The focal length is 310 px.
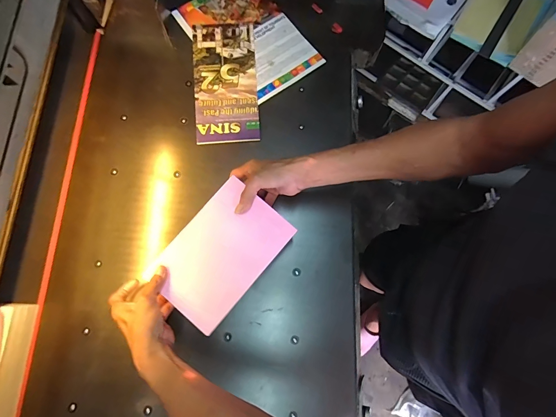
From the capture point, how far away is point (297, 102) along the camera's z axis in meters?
0.645

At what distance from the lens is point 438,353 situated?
37.8cm

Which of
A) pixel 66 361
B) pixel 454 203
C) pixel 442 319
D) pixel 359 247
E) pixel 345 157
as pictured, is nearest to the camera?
pixel 442 319

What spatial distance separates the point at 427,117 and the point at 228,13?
1268 mm

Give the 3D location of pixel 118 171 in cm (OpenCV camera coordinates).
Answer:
(-30.8, -7.0, 60.0)

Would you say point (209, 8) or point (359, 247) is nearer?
point (209, 8)

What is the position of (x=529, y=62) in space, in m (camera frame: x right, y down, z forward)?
(0.815, -0.472, 1.007)

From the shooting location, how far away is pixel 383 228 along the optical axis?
1529 millimetres

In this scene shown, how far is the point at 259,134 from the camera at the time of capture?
0.616 m

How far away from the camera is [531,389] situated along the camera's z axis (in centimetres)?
21.4

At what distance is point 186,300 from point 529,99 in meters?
0.500

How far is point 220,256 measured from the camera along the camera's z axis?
0.503 m

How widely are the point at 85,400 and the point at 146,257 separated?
0.804 feet

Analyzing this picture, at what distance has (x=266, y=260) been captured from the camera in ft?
1.669

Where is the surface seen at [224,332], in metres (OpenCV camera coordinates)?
(-0.091, 0.212, 0.534)

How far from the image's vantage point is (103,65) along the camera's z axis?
0.652m

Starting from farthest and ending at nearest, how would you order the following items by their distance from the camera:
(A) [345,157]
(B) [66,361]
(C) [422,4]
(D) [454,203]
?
1. (D) [454,203]
2. (C) [422,4]
3. (B) [66,361]
4. (A) [345,157]

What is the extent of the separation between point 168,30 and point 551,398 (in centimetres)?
81.2

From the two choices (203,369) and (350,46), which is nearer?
(203,369)

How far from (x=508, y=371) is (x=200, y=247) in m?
0.405

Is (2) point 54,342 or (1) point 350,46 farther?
(1) point 350,46

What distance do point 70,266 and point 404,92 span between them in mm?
1590

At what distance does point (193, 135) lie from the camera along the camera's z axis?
2.039 ft
